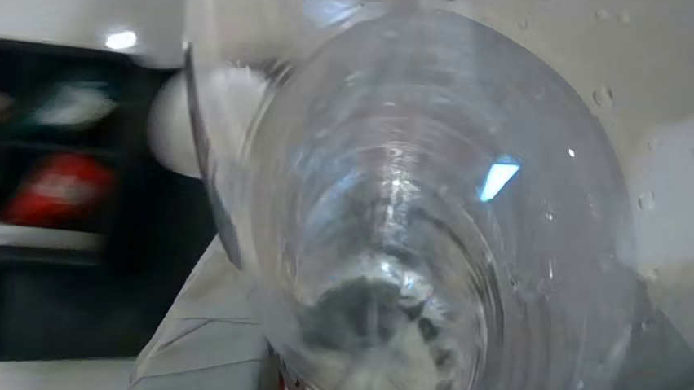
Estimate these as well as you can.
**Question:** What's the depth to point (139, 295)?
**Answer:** 15.0 inches or so.

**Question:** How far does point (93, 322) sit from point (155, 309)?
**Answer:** approx 1.9 inches

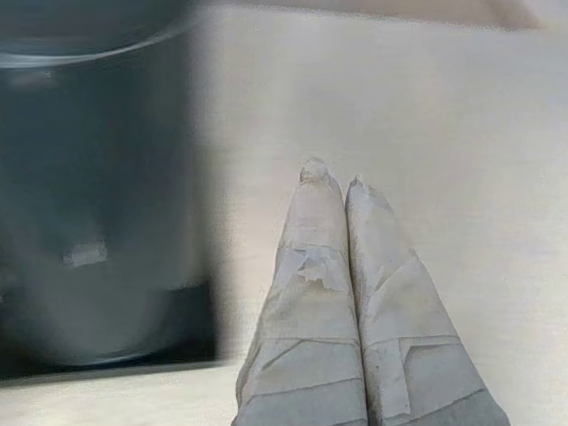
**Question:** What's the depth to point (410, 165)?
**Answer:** 19.9 inches or so.

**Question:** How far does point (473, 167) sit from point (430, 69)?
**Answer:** approx 6.7 inches

